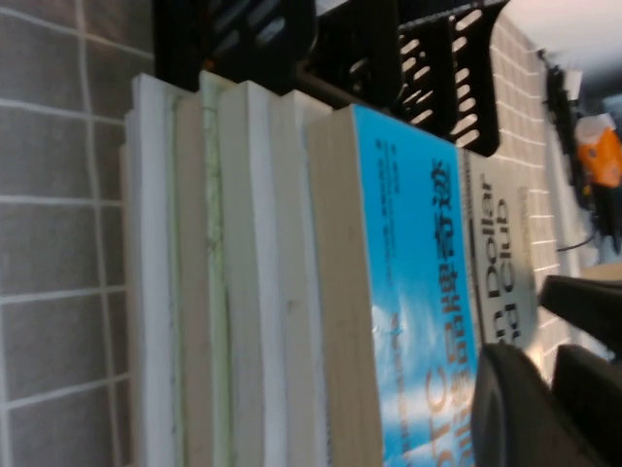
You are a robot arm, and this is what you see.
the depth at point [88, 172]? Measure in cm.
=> 27.3 centimetres
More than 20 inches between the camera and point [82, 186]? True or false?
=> False
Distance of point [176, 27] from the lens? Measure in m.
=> 0.315 metres
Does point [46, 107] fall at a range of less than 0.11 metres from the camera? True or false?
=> False
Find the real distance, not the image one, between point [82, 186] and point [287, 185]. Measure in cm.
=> 9.7 centimetres
